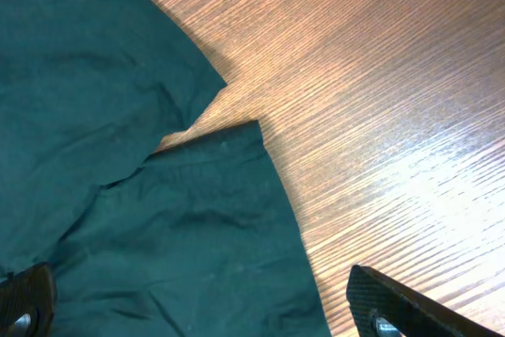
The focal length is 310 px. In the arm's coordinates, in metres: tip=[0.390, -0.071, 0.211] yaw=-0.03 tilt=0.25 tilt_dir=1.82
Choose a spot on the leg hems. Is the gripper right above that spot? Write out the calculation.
Leg hems: at (239, 141)
Going straight down, the gripper lands at: (224, 162)
Gap right in the image ≈ 0.014 m
Gap up in the image ≈ 0.020 m
Image right, in the arm's axes = (cos(yaw), sin(yaw)) = (cos(-0.03), sin(-0.03)) = (1.000, -0.030)
Image up, in the arm's axes = (-sin(yaw), cos(yaw)) = (0.030, 1.000)
Move = gap right × image right + gap up × image up = 0.014 × (1.000, -0.030) + 0.020 × (0.030, 1.000) = (0.015, 0.020) m
Target = tip + move = (0.390, -0.071) + (0.015, 0.020) = (0.405, -0.051) m
Distance to move = √(0.015² + 0.020²) = 0.025 m
Lined up (within 0.02 m)? 0.025 ≥ 0.02, so no
